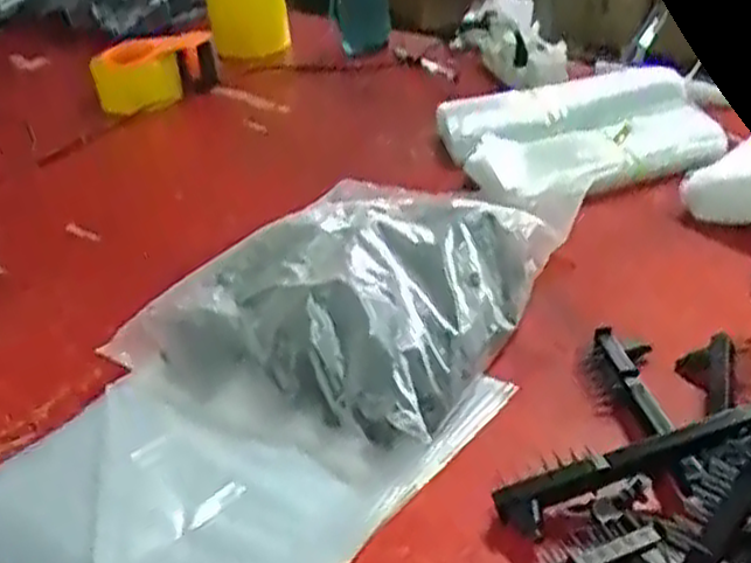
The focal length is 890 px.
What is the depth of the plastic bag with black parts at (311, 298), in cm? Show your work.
Edge pixels: (100, 353), (580, 194)
Actual span ≈ 43.4 cm
Span in the image = √((580 − 100)² + (353 − 194)²) = 506 px
Depth = focal length × actual span / span in the image = 890 × 43.4 / 506 = 76.3 cm
